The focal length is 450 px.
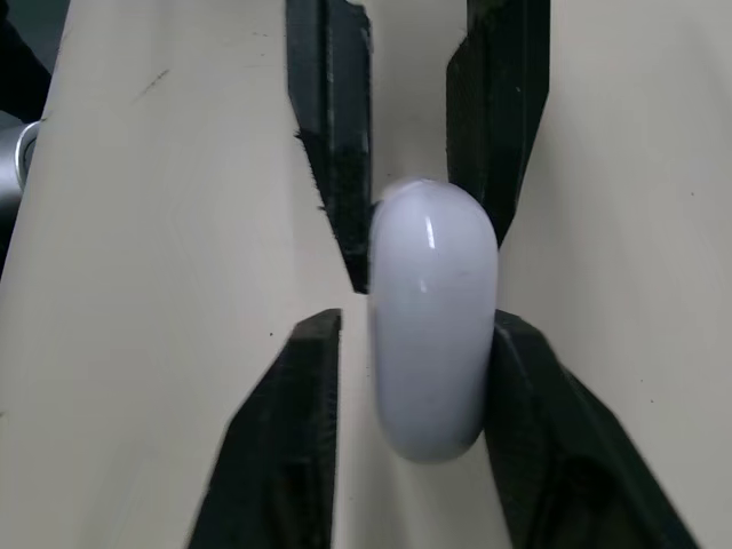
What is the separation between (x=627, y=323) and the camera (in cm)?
14.7

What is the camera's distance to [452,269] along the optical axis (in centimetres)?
7.0

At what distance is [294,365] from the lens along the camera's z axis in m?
0.070

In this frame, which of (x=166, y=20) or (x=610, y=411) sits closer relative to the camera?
(x=610, y=411)

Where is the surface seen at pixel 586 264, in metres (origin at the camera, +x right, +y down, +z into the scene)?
(0.075, -0.004, 0.153)

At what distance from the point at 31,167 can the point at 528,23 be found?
7.29 inches

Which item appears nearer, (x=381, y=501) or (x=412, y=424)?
(x=412, y=424)

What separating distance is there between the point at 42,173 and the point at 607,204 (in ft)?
0.701

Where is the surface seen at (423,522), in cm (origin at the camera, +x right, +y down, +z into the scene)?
(1.5, 6.8, 12.3)

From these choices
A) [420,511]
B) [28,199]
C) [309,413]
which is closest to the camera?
[309,413]

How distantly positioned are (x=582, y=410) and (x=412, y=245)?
0.034 metres

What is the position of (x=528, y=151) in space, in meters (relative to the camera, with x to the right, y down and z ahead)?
(0.030, -0.023, 0.083)

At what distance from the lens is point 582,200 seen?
16.1 centimetres

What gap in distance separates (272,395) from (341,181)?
37mm

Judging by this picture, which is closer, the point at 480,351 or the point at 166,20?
the point at 480,351

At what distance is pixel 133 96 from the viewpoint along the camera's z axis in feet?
0.594

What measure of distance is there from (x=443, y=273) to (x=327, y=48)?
4.4 centimetres

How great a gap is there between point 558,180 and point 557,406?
12.3 centimetres

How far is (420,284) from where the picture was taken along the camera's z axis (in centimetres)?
7.0

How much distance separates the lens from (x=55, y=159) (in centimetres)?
17.3

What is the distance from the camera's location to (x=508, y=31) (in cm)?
8.0

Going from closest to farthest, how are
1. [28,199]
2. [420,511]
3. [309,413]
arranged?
[309,413] → [420,511] → [28,199]

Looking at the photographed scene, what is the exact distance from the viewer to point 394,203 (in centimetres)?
7.6
